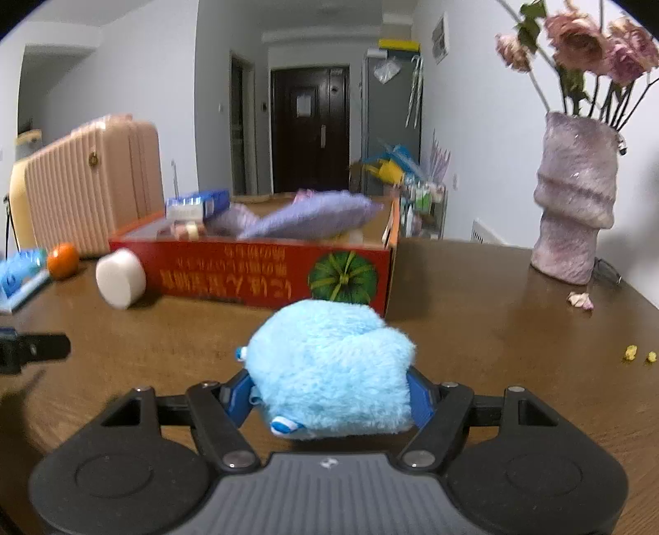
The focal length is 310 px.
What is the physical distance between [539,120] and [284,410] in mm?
1024

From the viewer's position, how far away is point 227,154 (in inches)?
117.78

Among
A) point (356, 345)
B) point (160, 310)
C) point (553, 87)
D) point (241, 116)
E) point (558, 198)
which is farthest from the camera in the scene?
point (241, 116)

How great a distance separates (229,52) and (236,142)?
3.902ft

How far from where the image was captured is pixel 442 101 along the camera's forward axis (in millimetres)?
1700

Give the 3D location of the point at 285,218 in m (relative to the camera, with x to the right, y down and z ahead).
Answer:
(-0.037, -0.064, 0.244)

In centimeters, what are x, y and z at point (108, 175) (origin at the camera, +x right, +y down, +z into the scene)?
(-34.4, -18.8, 35.6)

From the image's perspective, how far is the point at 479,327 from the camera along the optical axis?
26.4cm

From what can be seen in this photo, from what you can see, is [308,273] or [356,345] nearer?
[356,345]

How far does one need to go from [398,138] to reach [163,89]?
2280 millimetres

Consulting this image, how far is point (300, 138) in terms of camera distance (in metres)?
4.225

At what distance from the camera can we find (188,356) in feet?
0.747

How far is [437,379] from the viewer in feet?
0.681

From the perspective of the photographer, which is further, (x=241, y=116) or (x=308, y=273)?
(x=241, y=116)

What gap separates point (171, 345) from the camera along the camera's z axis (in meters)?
0.238

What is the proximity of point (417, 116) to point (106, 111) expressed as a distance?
314.8 cm

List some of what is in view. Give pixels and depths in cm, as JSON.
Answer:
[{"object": "blue plush", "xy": [330, 366], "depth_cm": 11.7}]

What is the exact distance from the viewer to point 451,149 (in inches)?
63.51
